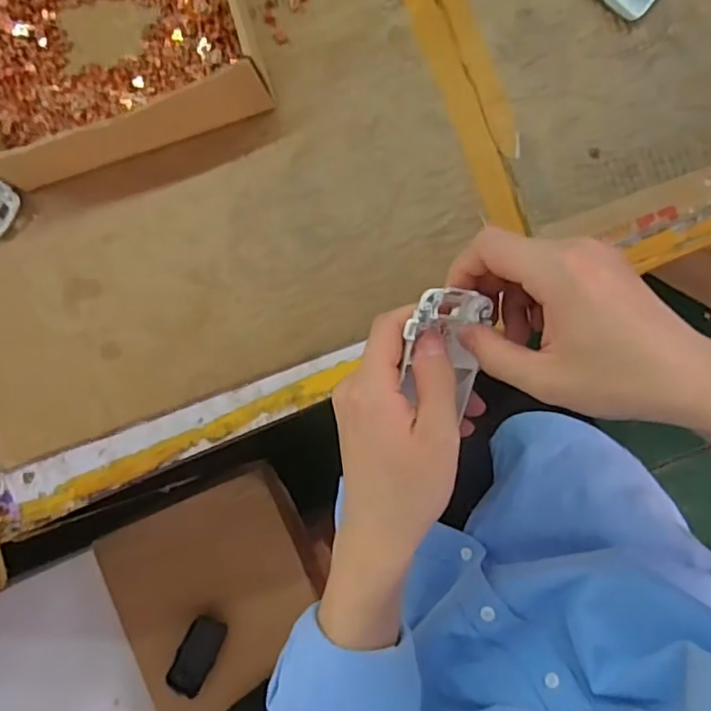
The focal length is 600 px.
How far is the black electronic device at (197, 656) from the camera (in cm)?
85.5
